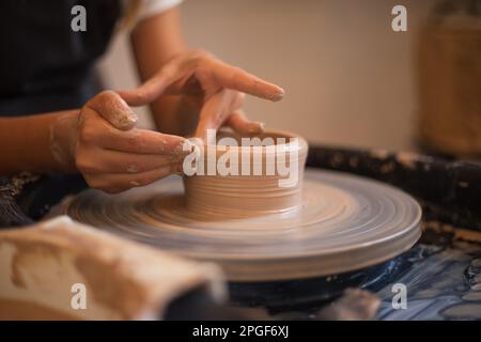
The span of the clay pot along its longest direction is 4.1 in.
